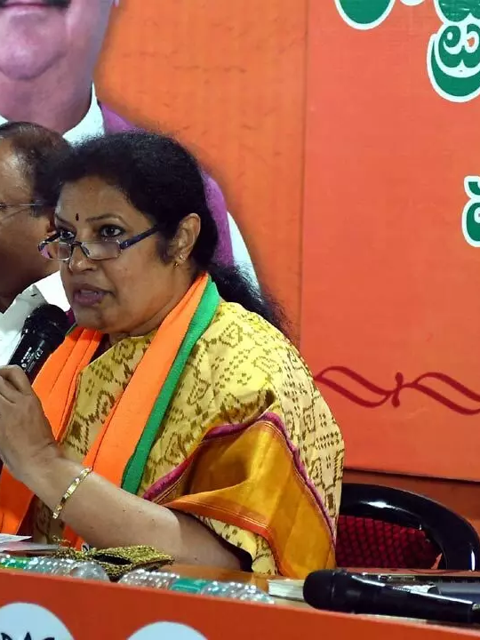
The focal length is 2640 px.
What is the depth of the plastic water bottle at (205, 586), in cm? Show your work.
Opposite edges: (122, 577), (272, 598)
Real size ≈ 12.7 cm
Size in pixels = √((272 - 122)² + (598 - 577)²) = 151 px
Distance from the camera = focal length × real size / size in pixels = 2640 × 12.7 / 151 = 222.0 cm
